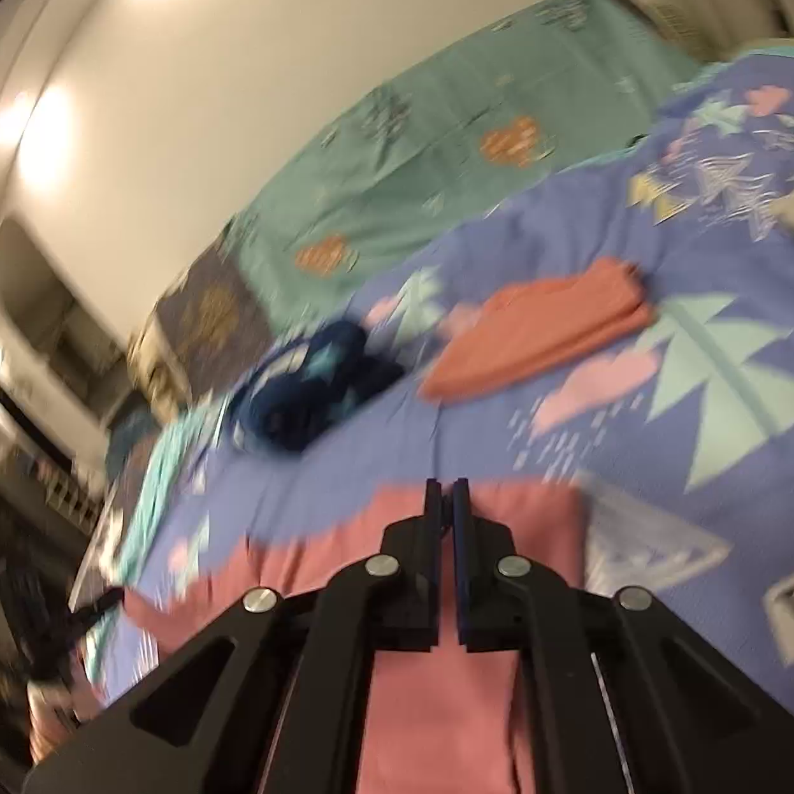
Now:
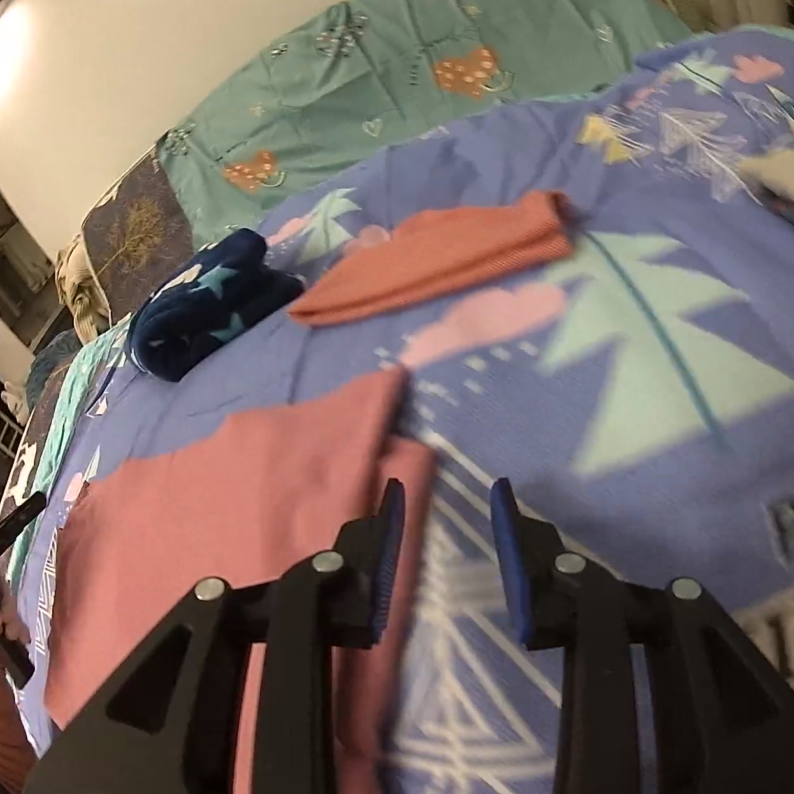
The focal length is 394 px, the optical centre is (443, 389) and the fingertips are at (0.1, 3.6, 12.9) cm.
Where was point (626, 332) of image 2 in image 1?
[707, 378]
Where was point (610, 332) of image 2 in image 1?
[696, 381]
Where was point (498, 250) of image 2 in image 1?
[596, 325]
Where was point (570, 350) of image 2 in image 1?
[671, 400]
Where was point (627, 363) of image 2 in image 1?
[711, 401]
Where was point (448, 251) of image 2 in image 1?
[553, 328]
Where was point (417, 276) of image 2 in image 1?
[531, 352]
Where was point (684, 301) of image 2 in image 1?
[746, 345]
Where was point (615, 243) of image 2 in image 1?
[689, 306]
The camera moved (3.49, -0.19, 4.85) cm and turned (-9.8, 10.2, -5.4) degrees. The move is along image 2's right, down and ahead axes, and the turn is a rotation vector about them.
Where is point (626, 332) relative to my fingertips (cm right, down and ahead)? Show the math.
Same point in image 1: (707, 378)
Lens distortion: too large to triangulate
Estimated depth ≈ 14.7 cm
Right of the camera ≈ 7.4 cm
Down from the camera ≈ -2.3 cm
Offset = (right, down, depth) - fingertips = (7.4, -2.3, 14.7) - (0.1, 3.6, 12.9) = (7.3, -5.9, 1.8) cm
Between the fingers? no
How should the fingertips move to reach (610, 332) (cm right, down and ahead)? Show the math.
Same point in image 1: (696, 381)
Lens distortion: too large to triangulate
Estimated depth ≈ 15.2 cm
Right of the camera ≈ 7.0 cm
Down from the camera ≈ -2.3 cm
Offset = (right, down, depth) - fingertips = (7.0, -2.3, 15.2) - (0.1, 3.6, 12.9) = (6.9, -5.9, 2.3) cm
Between the fingers? no
